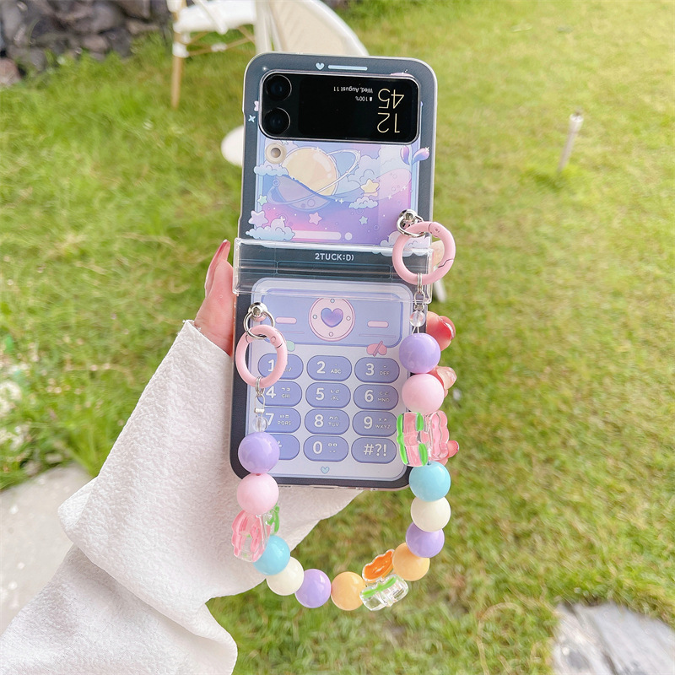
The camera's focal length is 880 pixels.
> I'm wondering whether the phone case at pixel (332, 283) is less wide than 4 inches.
Yes.
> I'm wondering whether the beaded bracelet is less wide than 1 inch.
No.
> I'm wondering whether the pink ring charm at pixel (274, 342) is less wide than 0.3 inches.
No.
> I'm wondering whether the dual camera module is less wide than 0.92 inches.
Yes.
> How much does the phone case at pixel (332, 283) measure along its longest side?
6.6 inches.
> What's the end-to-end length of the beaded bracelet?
6.1 inches.
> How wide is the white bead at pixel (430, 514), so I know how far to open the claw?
0.6 inches.
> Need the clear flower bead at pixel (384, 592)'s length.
0.8 inches.
